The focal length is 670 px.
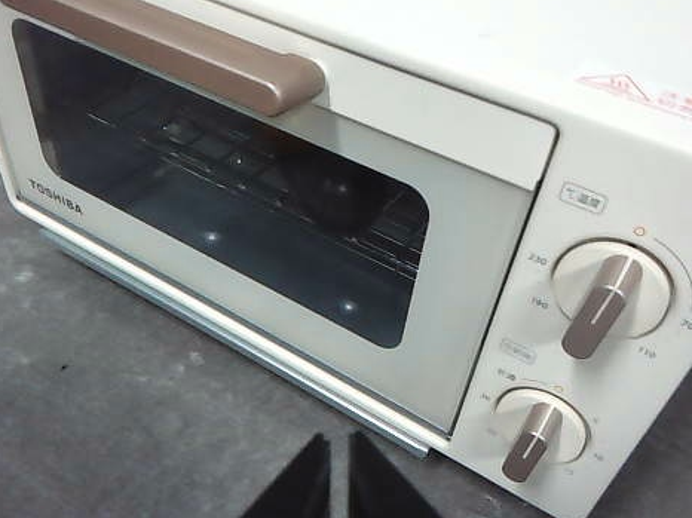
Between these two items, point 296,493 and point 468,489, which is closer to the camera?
point 296,493

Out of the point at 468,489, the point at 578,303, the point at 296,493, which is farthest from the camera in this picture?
the point at 468,489

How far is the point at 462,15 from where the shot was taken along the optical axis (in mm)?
233

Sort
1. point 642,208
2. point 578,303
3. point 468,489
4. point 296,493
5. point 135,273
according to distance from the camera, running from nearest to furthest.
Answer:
point 296,493, point 642,208, point 578,303, point 468,489, point 135,273

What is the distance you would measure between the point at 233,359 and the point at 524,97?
23.4cm

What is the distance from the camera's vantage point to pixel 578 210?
0.670ft

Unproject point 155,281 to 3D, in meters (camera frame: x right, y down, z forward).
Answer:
(-0.107, 0.013, 0.374)

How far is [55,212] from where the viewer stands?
39.4 centimetres

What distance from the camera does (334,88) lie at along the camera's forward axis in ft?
0.76

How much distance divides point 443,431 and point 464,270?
9.5cm

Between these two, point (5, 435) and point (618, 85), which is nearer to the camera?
point (618, 85)

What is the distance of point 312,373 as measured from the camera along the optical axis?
1.095 ft

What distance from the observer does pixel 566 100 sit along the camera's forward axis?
19.4cm

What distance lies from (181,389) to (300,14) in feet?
0.70

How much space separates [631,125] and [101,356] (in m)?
0.29

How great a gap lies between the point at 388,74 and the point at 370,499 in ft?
0.51

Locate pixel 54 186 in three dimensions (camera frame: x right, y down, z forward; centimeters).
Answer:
(-16.6, -4.1, 38.2)

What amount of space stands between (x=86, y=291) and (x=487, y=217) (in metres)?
0.27

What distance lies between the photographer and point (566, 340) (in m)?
0.21

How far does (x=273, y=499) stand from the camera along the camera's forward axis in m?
0.09

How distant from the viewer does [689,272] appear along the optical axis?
0.20 m

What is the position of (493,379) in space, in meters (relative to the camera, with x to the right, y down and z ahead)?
(0.058, 0.047, 0.262)

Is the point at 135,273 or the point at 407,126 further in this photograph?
the point at 135,273
